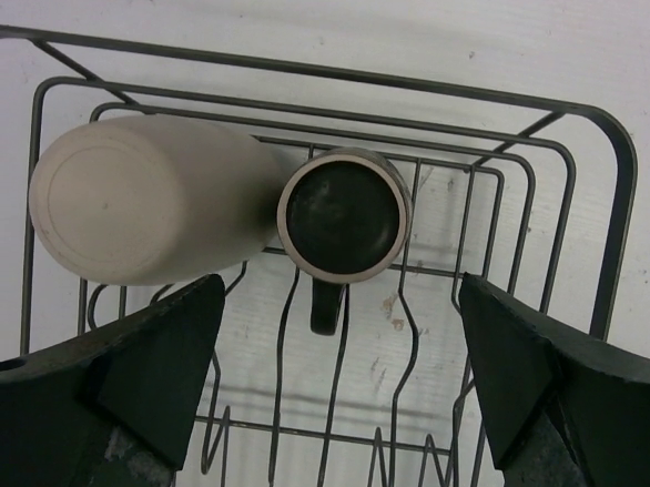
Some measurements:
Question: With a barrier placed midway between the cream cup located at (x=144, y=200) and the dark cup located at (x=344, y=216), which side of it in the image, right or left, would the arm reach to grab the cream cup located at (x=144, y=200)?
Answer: Left.

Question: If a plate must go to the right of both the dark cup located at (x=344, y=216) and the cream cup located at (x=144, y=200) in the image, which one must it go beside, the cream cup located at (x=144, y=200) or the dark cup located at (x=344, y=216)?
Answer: The dark cup.

